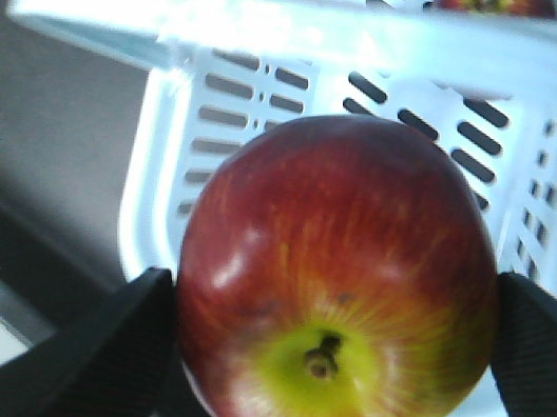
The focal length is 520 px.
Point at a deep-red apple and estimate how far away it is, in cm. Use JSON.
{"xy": [335, 286], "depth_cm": 9.3}
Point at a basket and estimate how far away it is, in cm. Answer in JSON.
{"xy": [254, 36], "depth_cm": 12.7}
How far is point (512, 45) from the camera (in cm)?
11.5
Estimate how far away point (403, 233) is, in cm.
9.7
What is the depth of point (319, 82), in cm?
37.5
